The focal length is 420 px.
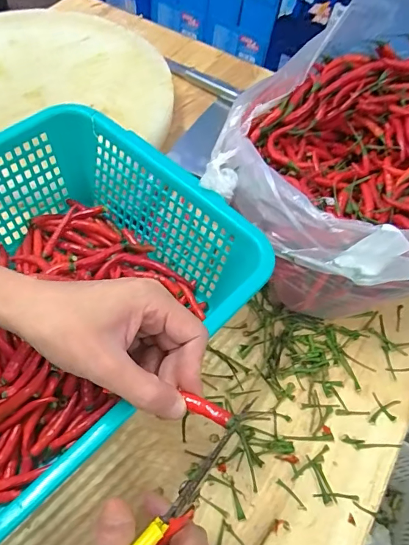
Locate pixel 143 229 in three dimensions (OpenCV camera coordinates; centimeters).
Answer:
(-7.3, -4.4, 48.7)

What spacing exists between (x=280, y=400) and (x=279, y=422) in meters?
0.023

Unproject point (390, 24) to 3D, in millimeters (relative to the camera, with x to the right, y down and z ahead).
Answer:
(213, -282, 550)

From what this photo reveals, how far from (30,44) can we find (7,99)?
0.121 metres

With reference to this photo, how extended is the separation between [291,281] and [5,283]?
10.70 inches

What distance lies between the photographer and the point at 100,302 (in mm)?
258

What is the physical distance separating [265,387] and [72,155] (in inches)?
13.04

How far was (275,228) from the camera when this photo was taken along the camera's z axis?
16.31 inches

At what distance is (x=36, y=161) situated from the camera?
461 millimetres

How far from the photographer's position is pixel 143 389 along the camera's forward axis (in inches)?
9.65

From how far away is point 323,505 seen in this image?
0.367 metres

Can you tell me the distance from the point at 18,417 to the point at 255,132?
1.331ft

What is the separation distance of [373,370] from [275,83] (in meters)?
0.339

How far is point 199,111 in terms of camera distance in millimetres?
670

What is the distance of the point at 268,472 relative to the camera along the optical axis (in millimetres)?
378

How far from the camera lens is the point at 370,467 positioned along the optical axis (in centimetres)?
39.4

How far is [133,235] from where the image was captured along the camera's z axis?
0.503 m

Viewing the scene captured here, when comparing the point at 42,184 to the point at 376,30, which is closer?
the point at 42,184

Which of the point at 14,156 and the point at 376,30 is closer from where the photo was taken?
the point at 14,156

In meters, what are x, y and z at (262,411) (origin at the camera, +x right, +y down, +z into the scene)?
(0.056, 0.143, 0.409)
